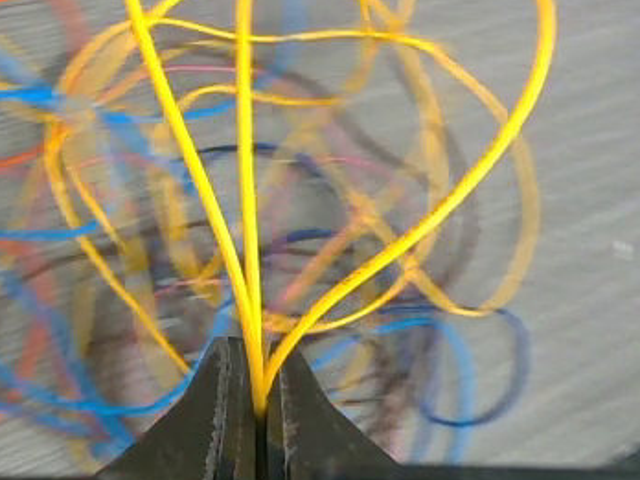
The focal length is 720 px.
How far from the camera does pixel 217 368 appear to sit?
0.396 ft

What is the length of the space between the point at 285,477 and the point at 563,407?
29.6cm

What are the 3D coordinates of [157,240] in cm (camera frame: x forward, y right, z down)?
(26.1, -6.0, 0.0)

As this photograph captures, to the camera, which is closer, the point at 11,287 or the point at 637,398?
the point at 11,287

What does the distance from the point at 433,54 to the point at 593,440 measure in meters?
0.20

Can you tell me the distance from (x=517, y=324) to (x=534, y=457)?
0.204 ft

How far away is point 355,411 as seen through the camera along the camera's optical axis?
0.966ft

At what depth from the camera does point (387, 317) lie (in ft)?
0.99

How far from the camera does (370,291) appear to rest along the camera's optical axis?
29.9 cm

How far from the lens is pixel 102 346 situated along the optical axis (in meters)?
0.25

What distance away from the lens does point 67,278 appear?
0.811 ft

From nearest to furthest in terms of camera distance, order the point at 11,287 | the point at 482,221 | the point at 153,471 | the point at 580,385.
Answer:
the point at 153,471, the point at 11,287, the point at 482,221, the point at 580,385

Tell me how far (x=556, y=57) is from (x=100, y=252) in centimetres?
23.0

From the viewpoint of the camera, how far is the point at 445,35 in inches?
12.67

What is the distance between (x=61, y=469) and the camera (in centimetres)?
24.4

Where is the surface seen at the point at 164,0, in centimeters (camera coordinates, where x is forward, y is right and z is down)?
(26.7, -5.8, -8.8)

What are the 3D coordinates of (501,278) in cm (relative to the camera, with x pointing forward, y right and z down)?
(33.0, 8.1, 1.8)

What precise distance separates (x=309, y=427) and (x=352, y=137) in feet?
0.70

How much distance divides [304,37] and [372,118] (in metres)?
0.04

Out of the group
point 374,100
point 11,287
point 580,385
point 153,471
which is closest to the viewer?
point 153,471

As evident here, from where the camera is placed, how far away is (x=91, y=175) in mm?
253

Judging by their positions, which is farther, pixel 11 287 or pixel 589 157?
pixel 589 157

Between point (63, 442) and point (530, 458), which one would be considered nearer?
point (63, 442)
